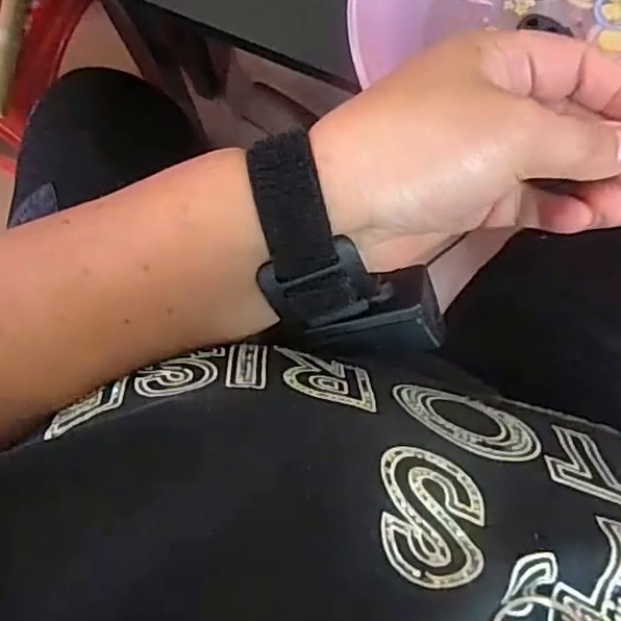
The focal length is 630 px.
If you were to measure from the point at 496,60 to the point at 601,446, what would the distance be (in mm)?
142

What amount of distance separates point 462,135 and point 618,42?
0.18 meters

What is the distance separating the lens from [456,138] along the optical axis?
19.8 cm

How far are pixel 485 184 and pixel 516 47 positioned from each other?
6.2 centimetres

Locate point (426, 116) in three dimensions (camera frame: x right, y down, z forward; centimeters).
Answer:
(3.5, -6.1, 19.8)

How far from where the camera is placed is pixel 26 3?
0.61m

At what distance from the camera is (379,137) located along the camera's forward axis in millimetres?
198

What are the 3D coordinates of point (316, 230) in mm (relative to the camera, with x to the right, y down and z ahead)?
(1, -26, 207)

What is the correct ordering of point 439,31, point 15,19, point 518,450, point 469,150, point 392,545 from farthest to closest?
1. point 15,19
2. point 439,31
3. point 518,450
4. point 469,150
5. point 392,545

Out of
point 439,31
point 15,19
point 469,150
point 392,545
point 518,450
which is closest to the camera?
point 392,545

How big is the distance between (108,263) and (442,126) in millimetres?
116

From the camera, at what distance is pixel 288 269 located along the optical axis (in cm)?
21.4

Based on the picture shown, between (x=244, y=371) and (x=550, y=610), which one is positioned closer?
(x=550, y=610)

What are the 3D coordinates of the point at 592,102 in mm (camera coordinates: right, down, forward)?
(103, -78, 243)

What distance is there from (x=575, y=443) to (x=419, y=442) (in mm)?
68

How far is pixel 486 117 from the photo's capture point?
199 mm

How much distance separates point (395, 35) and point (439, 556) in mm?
239

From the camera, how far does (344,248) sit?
21.2 centimetres

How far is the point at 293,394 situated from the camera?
0.21 m

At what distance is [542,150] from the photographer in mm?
203

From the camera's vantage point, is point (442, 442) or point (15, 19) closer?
point (442, 442)

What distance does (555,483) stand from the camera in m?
0.21

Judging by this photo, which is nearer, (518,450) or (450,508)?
(450,508)
